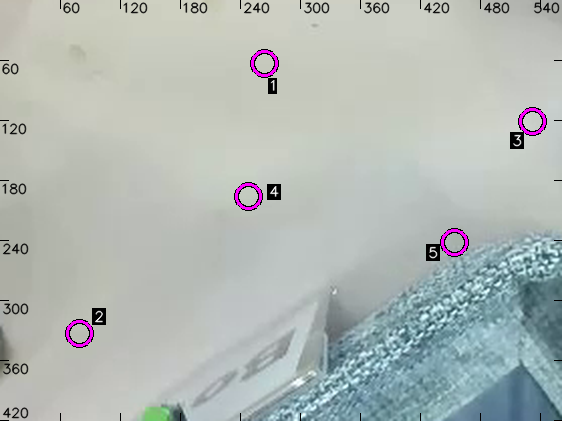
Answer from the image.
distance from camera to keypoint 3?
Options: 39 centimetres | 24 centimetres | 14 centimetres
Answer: 24 centimetres
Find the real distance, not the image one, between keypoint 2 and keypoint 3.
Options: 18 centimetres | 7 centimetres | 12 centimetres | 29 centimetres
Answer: 18 centimetres
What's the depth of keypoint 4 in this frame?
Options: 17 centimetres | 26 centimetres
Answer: 26 centimetres
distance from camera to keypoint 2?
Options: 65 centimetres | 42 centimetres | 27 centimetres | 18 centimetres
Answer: 27 centimetres
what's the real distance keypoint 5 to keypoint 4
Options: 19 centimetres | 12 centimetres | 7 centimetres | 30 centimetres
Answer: 7 centimetres
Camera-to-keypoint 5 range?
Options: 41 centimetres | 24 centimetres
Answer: 24 centimetres
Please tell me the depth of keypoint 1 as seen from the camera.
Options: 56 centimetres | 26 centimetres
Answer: 26 centimetres
